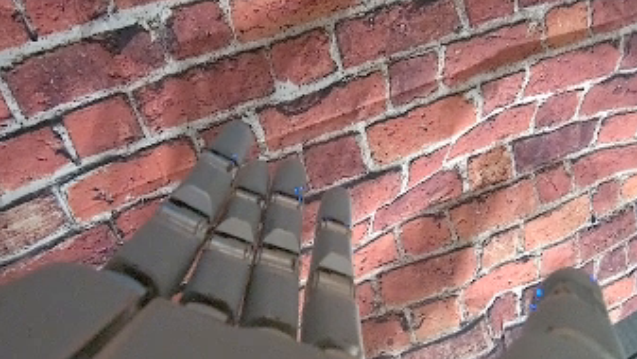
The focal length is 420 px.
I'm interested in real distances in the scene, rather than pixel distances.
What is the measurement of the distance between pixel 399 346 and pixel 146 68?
0.581m

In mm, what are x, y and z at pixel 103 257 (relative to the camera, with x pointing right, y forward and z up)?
(-314, 594, -107)

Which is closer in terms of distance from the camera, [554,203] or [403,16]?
[403,16]

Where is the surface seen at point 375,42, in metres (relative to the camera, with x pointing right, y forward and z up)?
(0.079, 0.623, 0.175)

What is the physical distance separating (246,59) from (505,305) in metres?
0.638

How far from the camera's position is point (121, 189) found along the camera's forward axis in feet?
1.932

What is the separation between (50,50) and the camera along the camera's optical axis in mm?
517

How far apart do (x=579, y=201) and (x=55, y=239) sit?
915 mm

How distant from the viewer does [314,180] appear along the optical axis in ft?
2.025

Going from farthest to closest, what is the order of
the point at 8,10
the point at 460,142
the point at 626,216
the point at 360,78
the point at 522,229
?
the point at 626,216, the point at 522,229, the point at 460,142, the point at 360,78, the point at 8,10

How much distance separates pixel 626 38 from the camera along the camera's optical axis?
798mm

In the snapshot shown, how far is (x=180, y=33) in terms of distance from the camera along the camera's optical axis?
574mm

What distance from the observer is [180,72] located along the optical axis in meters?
0.584

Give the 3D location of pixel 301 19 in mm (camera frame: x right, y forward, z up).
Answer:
(-25, 605, 199)

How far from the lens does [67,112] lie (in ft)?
1.762

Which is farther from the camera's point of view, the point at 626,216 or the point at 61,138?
the point at 626,216

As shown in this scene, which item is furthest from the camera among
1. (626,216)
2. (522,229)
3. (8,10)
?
(626,216)

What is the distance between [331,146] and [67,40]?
358 mm

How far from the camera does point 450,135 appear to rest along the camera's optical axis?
26.56 inches

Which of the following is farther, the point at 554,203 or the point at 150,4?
the point at 554,203

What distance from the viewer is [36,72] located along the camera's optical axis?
511 mm

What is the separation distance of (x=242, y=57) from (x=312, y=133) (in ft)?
0.440

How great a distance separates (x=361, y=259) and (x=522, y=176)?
32.8 centimetres
